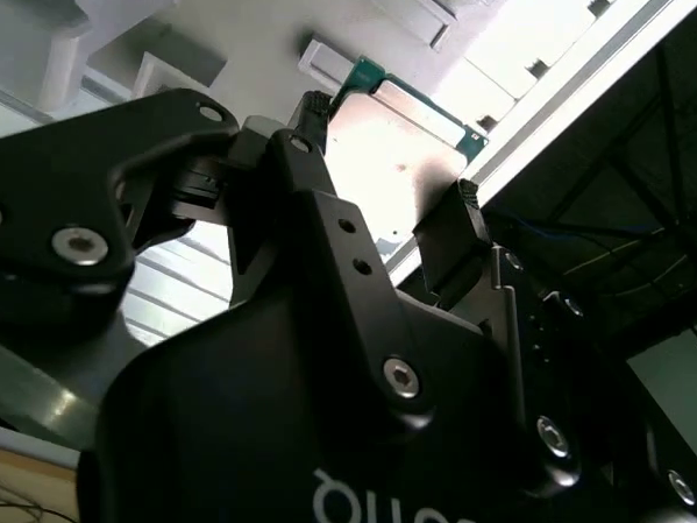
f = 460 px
Which has the larger depth value, the spot at pixel (433, 422) or the cpu at (403, 149)?
cpu at (403, 149)

Which of the spot at pixel (113, 18) and the spot at pixel (73, 134) is at the front, depth-wise?
spot at pixel (73, 134)

Find the real distance, not the image one, between the cpu at (403, 149) and the spot at pixel (433, 422). Report lengths in metres. Leave out the unit.
0.091

